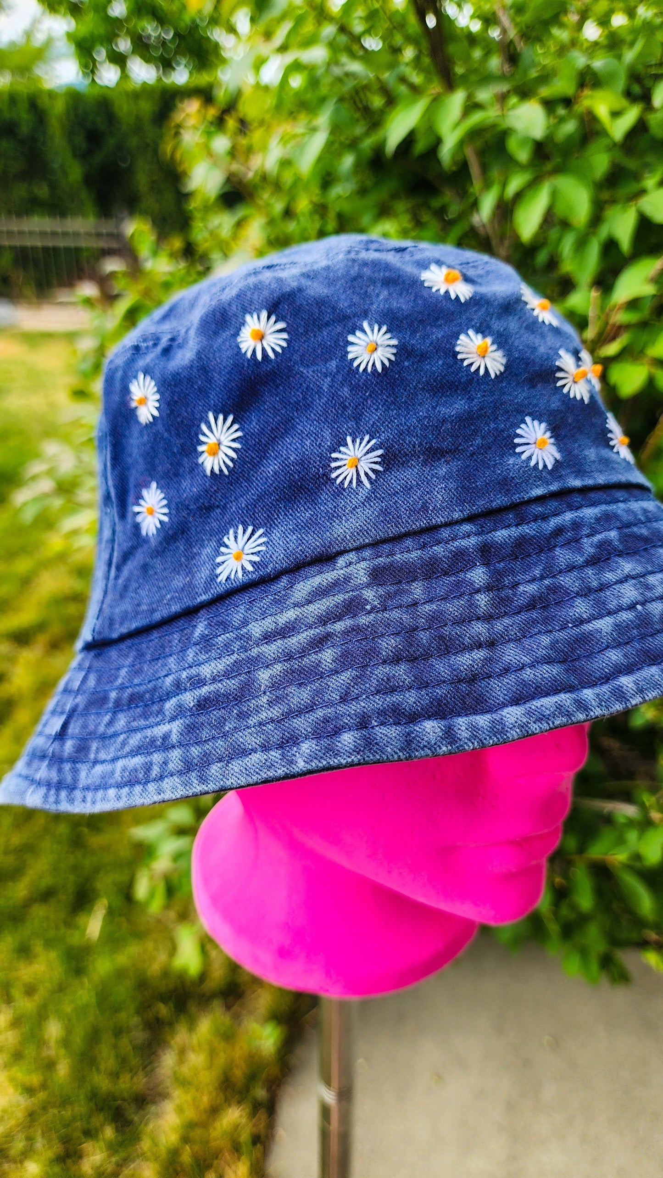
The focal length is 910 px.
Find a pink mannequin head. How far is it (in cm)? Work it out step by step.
Pixel: (384, 862)
Edges: (204, 923), (568, 799)
Apparent span = sqrt((568 - 204)^2 + (923 - 799)^2) = 385 px
Actual span ≈ 14.9 cm
Distance from the camera = focal length * actual span / apparent span = 910 * 14.9 / 385 = 35.2 cm
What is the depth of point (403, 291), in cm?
34.1
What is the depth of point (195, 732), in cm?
31.6
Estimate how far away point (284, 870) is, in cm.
37.5
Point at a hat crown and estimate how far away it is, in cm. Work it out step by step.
Pixel: (330, 420)
Edges: (104, 490), (580, 344)
Apparent span = sqrt((580 - 104)^2 + (490 - 344)^2) = 498 px
Actual span ≈ 18.4 cm
Distance from the camera = focal length * actual span / apparent span = 910 * 18.4 / 498 = 33.6 cm
